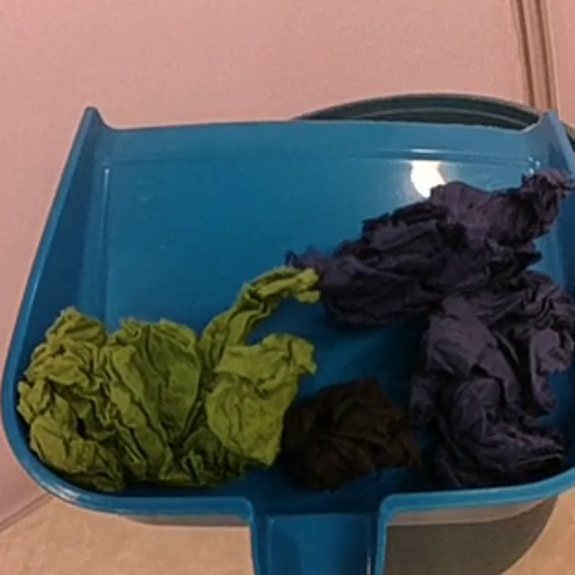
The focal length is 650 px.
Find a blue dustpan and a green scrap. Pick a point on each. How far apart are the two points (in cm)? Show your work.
Blue dustpan: pixel (166, 216), depth ~ 15.0 cm
Green scrap: pixel (146, 402), depth ~ 11.4 cm
Gap in the image plane ~ 4.3 cm
Depth gap = 15.0 - 11.4 = 3.6 cm
Total distance = sqrt(gap in the image plane**2 + depth gap**2) = sqrt(4.3**2 + 3.6**2) = 5.6 cm
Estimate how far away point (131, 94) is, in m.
0.492
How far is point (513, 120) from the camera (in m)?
0.348
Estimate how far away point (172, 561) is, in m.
0.518
